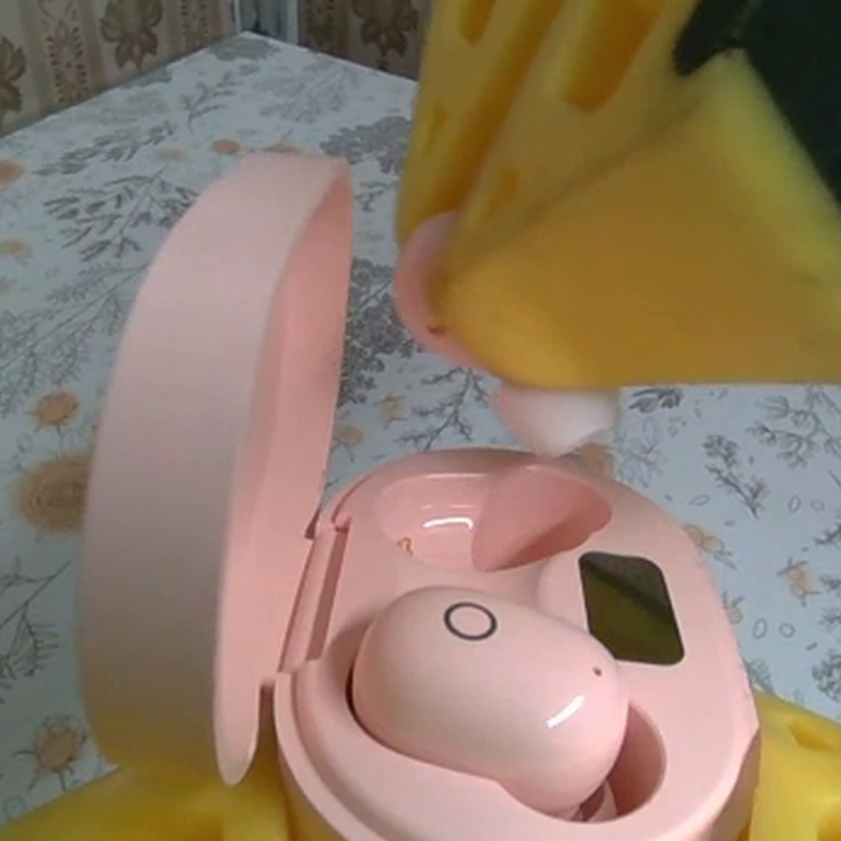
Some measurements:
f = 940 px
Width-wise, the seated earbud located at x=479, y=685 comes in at 1.3 cm.
